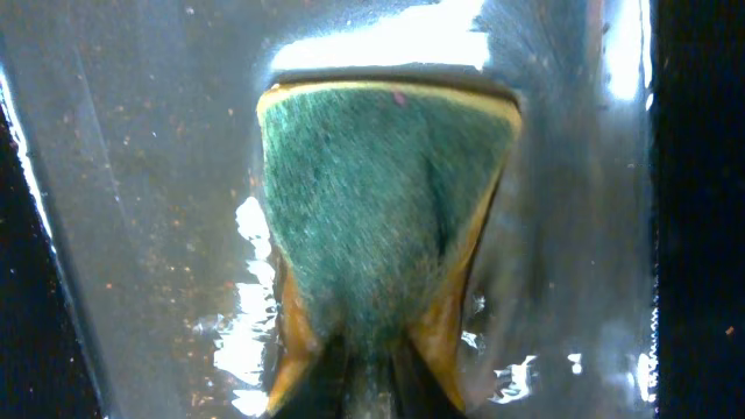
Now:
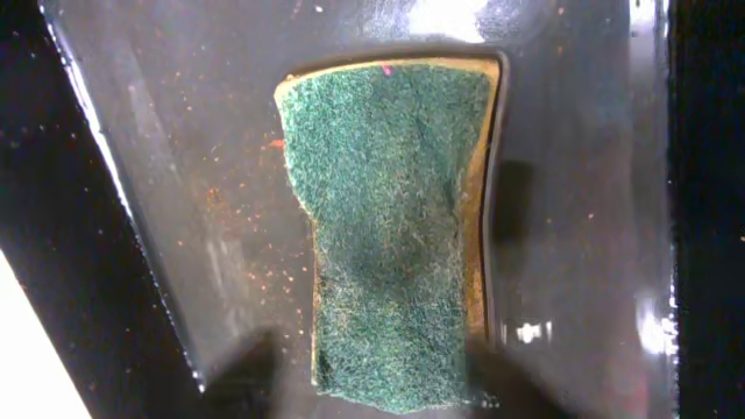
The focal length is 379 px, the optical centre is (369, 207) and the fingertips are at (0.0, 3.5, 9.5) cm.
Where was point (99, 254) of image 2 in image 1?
[15, 294]
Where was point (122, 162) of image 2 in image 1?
[52, 191]
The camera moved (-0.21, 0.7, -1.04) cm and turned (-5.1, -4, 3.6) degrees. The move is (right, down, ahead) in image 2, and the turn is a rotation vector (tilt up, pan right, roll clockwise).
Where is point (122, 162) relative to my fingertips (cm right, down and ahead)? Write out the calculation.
In image 1: (52, 191)
Lens distortion: small
Corrected for the turn = (52, 191) rotated by (5.1, 4, -3.6) degrees = (92, 177)
Parallax in x = 92 - 122 = -30 px
Pixels from centre = 92 - 369 = -277 px
Depth = (focal length × move right - pixels from centre × move ahead) / parallax = (379 × (-0.21) - (-277) × (-1.04)) / (-30) = (-79.59 - 288.08) / (-30) = -367.67 / (-30) = 12.3 cm
Right of the camera = (x - centre x) × depth / focal length = (122 - 369) × 12.3 / 379 = -8.0 cm
Down from the camera = (y - centre y) × depth / focal length = (162 - 207) × 12.3 / 379 = -1.5 cm
From the fingertips = (right, down, depth) - fingertips = (-8.0, -1.5, 12.3) - (0.0, 3.5, 9.5) = (-8.0, -5.0, 2.8) cm
Between the fingers? no
